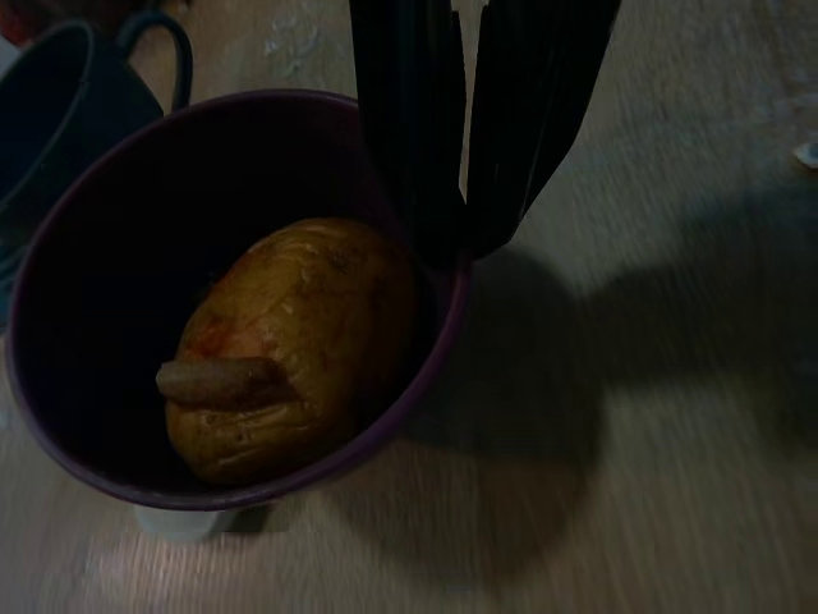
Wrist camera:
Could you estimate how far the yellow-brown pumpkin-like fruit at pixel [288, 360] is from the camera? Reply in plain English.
The distance from the camera to the yellow-brown pumpkin-like fruit at pixel [288, 360] is 10.2 cm.
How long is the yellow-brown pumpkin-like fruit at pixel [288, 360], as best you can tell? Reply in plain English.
The maximum extent of the yellow-brown pumpkin-like fruit at pixel [288, 360] is roughly 6.7 cm.
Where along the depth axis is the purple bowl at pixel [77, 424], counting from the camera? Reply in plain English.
From the lens, the purple bowl at pixel [77, 424] is about 10.3 cm away.
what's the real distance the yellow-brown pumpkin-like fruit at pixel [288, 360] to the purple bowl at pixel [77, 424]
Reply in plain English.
A string stretched from the yellow-brown pumpkin-like fruit at pixel [288, 360] to the purple bowl at pixel [77, 424] would measure 4.6 cm.
